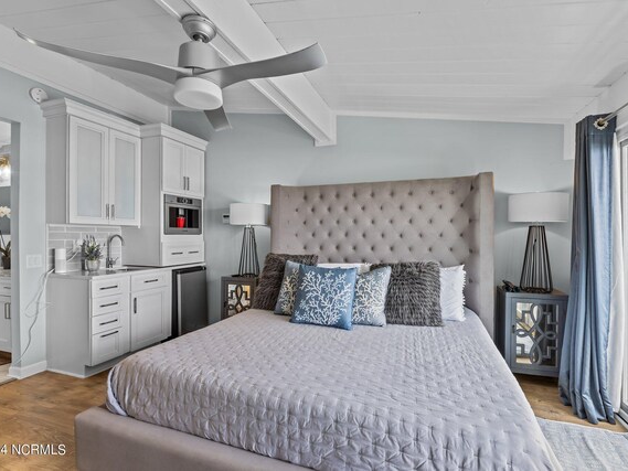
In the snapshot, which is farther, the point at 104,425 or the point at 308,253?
the point at 308,253

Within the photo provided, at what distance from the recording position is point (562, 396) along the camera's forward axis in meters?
2.72

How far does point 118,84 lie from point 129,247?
1.74 metres

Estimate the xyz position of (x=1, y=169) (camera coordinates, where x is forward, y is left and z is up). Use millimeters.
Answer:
(4916, 4139, 878)

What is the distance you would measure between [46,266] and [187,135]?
6.30ft

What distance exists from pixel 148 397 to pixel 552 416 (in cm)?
261

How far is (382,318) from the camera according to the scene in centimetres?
255

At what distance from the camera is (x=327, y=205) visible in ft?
12.1

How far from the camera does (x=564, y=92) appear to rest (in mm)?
2735

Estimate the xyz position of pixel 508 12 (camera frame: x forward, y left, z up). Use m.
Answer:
(1.85, -1.00, 1.14)

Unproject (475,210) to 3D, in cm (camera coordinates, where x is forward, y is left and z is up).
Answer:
(316, -141, 22)

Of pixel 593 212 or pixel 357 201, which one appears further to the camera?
pixel 357 201

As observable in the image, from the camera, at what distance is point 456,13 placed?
1902 millimetres

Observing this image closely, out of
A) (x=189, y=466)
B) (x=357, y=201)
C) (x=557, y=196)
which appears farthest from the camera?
(x=357, y=201)

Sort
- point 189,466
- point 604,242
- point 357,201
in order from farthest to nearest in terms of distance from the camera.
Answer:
point 357,201, point 604,242, point 189,466

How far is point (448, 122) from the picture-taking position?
3540 millimetres

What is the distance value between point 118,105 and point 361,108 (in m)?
2.55

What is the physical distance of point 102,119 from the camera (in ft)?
11.5

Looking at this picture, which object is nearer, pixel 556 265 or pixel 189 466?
pixel 189 466

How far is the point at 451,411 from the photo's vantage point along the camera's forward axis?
4.33ft

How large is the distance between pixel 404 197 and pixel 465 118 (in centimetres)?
98

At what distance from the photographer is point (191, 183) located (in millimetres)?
4291

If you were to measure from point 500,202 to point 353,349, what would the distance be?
2.27 m
